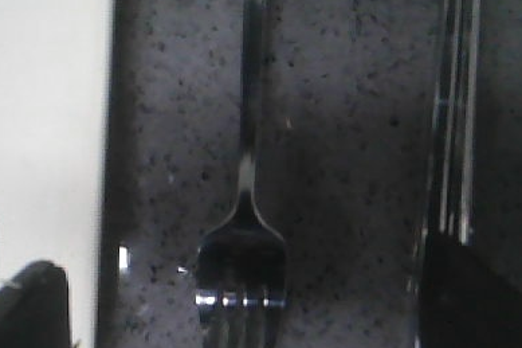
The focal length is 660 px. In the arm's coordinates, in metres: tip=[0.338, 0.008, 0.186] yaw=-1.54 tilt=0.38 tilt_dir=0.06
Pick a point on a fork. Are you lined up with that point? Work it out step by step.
Fork: pixel (242, 266)
Spot straight below the gripper: (254, 241)
Offset right in the image ≈ -0.003 m
Offset up in the image ≈ -0.007 m
Image right, in the arm's axes = (cos(yaw), sin(yaw)) = (cos(-1.54), sin(-1.54)) = (0.031, -1.000)
Image up, in the arm's axes = (-sin(yaw), cos(yaw)) = (1.000, 0.031)
Move = offset right × image right + offset up × image up = -0.003 × (0.031, -1.000) + (-0.007) × (1.000, 0.031) = (-0.007, 0.003) m
New position = tip + move = (0.338, 0.008) + (-0.007, 0.003) = (0.331, 0.011) m
Length of the move = √((-0.007)² + 0.003²) = 0.008 m
Lined up (within 0.02 m)? 0.008 < 0.02, so yes
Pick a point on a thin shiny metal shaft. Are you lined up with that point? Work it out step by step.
Thin shiny metal shaft: pixel (447, 204)
Spot straight below the gripper: (254, 241)
Offset right in the image ≈ 0.055 m
Offset up in the image ≈ 0.008 m
Image right, in the arm's axes = (cos(yaw), sin(yaw)) = (cos(-1.54), sin(-1.54)) = (0.031, -1.000)
Image up, in the arm's axes = (-sin(yaw), cos(yaw)) = (1.000, 0.031)
Move = offset right × image right + offset up × image up = 0.055 × (0.031, -1.000) + 0.008 × (1.000, 0.031) = (0.010, -0.055) m
New position = tip + move = (0.338, 0.008) + (0.010, -0.055) = (0.348, -0.047) m
Length of the move = √(0.010² + (-0.055)²) = 0.056 m
Lined up (within 0.02 m)? 0.056 ≥ 0.02, so no
